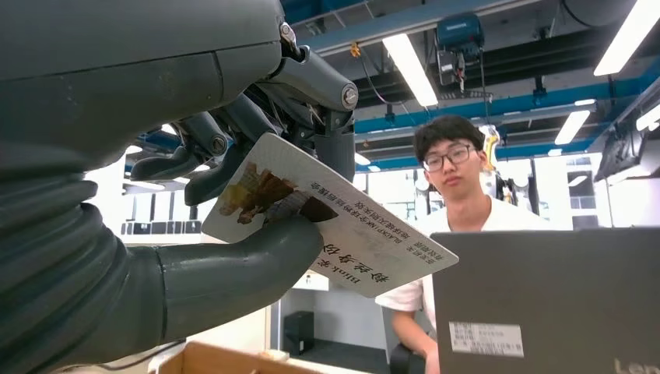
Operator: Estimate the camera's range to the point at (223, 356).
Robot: The distance between the lens and the point at (223, 356) is 31.0 centimetres.
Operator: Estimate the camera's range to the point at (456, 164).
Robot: The distance between the lens and the point at (456, 164) is 83.5 centimetres.
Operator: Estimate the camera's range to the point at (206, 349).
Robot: The distance between the lens and the point at (206, 349) is 31.9 centimetres.
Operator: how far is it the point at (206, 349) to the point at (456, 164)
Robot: A string stretched from the point at (206, 349) to the point at (456, 164) would measure 70.6 centimetres.
